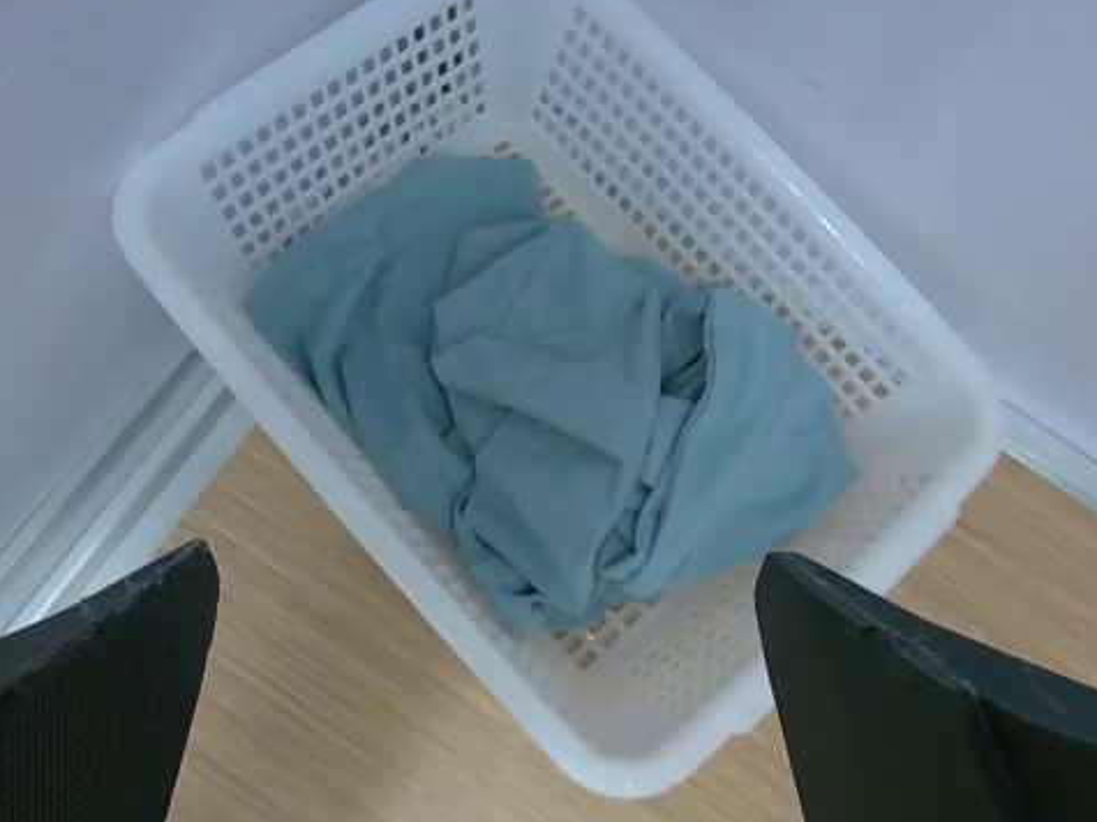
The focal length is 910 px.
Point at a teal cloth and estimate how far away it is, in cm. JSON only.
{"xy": [613, 430], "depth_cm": 40.6}
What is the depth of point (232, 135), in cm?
41.2
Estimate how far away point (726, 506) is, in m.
0.410
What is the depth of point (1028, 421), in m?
0.531
